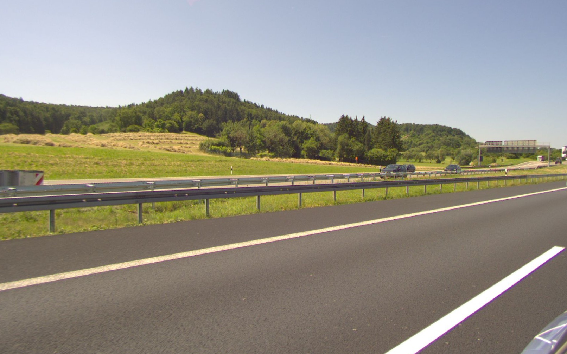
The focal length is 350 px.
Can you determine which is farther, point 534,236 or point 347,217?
point 347,217

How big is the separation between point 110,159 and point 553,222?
1362 inches

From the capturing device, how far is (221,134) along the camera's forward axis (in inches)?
2796

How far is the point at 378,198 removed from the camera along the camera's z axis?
1603cm

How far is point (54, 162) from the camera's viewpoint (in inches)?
1178

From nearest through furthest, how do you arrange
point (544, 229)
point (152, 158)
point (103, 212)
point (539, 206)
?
point (544, 229) < point (103, 212) < point (539, 206) < point (152, 158)

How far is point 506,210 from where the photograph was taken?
12.0 meters

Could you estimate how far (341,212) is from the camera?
11126mm

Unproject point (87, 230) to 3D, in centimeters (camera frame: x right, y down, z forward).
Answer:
(-450, 117, 784)

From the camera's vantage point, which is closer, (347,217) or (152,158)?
(347,217)

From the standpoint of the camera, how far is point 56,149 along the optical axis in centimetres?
3250

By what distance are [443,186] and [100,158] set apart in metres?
30.5

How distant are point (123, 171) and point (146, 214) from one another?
24.7 meters

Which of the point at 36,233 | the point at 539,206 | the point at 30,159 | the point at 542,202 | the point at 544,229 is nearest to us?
the point at 36,233

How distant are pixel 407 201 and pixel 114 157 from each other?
30.1 meters

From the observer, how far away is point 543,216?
10.8 meters

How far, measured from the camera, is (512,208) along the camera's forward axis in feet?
41.4

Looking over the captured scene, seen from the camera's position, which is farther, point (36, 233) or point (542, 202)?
point (542, 202)

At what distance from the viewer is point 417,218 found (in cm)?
1024

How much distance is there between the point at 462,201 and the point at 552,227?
627 cm

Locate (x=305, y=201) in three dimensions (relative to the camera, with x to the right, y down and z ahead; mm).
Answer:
(846, 941, 14073)

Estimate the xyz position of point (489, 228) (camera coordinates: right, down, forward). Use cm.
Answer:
(488, 118, 860)

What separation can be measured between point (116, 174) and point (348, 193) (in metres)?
23.2
